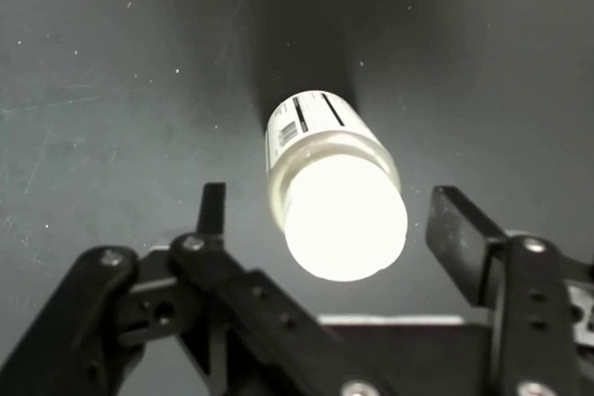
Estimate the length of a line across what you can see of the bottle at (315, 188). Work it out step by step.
Actual span ≈ 4.8 cm
Endpoints: (268, 199), (397, 171)
Span in pixels = √((397 − 268)² + (199 − 171)²) = 132 px
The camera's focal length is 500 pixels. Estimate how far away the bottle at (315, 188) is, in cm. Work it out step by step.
Distance from the camera = focal length × actual span / span in pixels = 500 × 4.8 / 132 = 18.2 cm
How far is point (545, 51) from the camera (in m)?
0.247
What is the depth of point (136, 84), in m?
0.259
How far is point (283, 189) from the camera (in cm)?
17.7
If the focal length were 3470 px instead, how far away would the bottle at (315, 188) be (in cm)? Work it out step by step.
Distance from the camera = focal length × actual span / span in pixels = 3470 × 4.8 / 132 = 126.2 cm
